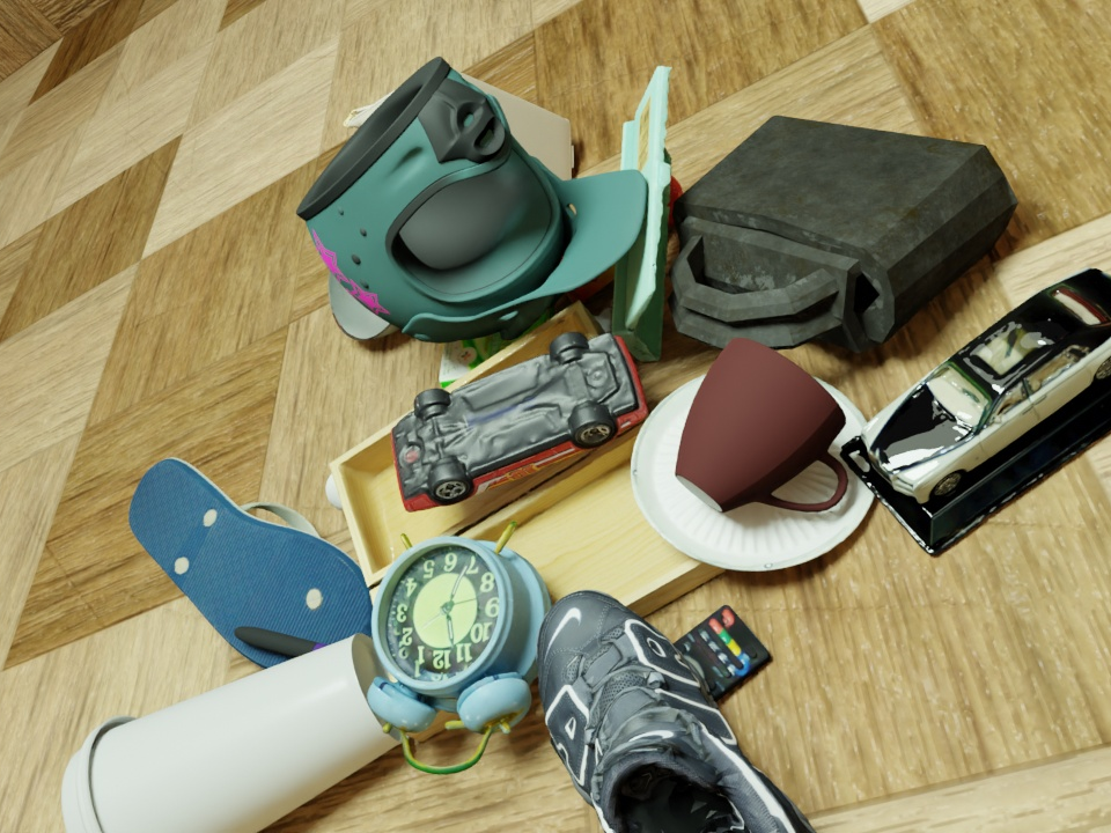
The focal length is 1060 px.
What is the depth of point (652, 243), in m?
0.782
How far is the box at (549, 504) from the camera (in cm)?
78.5
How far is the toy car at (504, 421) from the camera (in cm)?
75.6
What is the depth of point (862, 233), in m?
0.690
